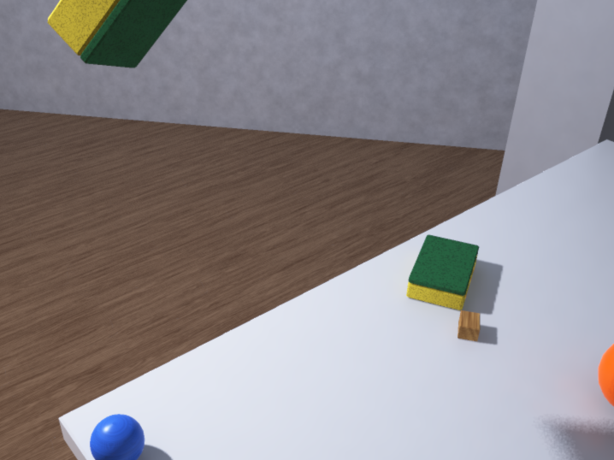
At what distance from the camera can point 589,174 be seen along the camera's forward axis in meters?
0.916

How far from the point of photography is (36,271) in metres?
2.128

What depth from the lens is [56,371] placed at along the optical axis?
1762mm

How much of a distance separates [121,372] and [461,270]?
51.71 inches

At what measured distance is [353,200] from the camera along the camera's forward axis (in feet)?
8.403

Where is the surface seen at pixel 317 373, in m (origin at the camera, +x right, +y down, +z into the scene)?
(0.009, 0.127, 0.587)

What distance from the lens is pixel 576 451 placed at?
52.5 centimetres

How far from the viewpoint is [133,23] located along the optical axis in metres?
0.408

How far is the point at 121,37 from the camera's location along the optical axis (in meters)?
0.410

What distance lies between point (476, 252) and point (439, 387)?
0.184 meters

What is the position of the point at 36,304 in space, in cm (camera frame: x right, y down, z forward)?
(-81.6, 22.6, 198.9)

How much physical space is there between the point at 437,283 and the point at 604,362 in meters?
0.169

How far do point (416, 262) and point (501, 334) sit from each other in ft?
0.362

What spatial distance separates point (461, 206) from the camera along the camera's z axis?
100.22 inches

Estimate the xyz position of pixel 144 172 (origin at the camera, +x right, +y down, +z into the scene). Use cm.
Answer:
(-66.4, -23.5, 270.6)

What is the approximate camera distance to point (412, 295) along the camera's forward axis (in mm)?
674

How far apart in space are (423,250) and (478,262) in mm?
72

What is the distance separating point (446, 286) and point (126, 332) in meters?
1.426
